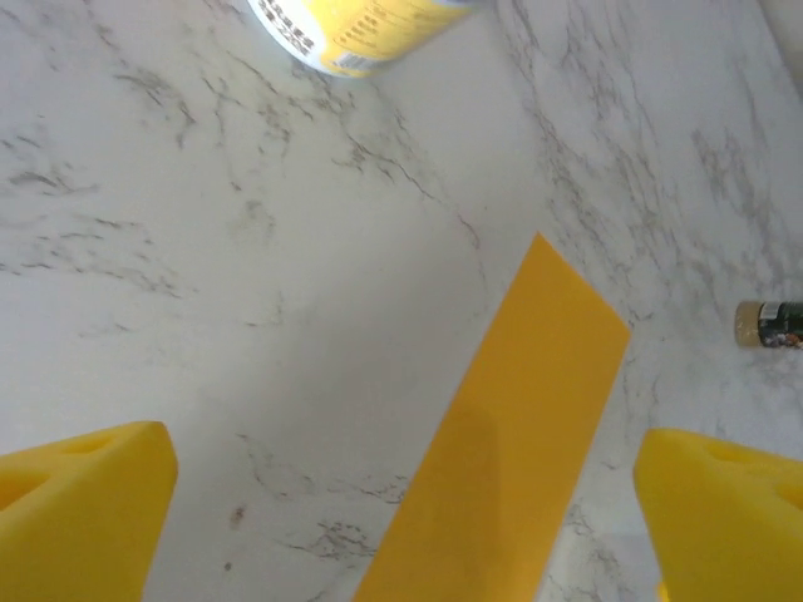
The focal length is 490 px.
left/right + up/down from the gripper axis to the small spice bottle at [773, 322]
right 27.5 cm, then down 12.3 cm
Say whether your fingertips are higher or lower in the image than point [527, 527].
higher
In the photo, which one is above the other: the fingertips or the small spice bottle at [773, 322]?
the small spice bottle at [773, 322]
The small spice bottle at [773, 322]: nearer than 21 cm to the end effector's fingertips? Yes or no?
no
